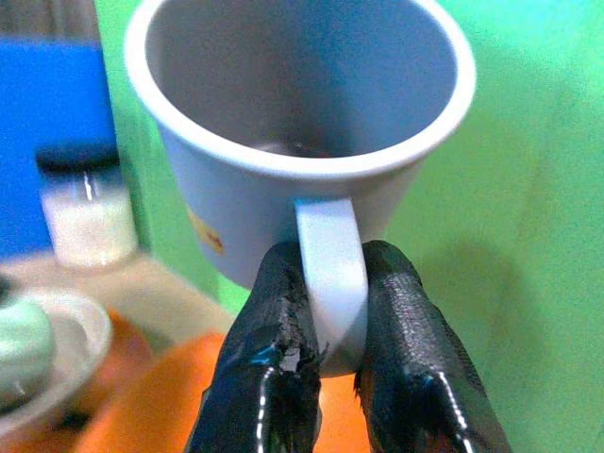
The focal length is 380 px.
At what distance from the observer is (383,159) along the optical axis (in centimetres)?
6.8

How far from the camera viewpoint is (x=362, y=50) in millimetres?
112

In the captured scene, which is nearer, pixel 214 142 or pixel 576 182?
pixel 214 142

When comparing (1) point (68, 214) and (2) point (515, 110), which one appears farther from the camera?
(1) point (68, 214)

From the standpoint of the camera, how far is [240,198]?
0.256 feet

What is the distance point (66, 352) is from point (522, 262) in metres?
0.321

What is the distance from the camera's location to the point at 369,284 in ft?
0.240

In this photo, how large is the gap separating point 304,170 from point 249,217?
23mm

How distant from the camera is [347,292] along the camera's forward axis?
0.230ft

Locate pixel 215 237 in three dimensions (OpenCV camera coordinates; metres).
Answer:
(-0.025, 0.004, 0.109)

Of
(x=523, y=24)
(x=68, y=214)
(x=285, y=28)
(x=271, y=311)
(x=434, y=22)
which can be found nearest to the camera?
(x=271, y=311)

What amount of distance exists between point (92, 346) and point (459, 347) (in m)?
0.309

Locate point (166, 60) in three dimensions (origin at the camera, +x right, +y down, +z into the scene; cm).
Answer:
(-3.3, -3.8, 9.1)

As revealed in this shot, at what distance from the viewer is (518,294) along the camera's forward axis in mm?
194

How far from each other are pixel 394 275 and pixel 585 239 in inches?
5.60

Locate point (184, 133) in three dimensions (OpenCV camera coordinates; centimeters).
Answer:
(-2.2, -1.6, 7.0)

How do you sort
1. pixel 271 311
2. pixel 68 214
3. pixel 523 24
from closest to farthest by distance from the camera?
pixel 271 311 < pixel 523 24 < pixel 68 214

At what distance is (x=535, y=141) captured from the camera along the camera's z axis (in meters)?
0.167

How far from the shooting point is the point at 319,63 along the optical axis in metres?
0.124

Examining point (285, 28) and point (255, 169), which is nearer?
point (255, 169)

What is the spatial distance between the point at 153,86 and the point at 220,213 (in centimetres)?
3.1

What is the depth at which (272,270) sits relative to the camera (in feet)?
0.248

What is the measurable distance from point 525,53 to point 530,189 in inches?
2.32
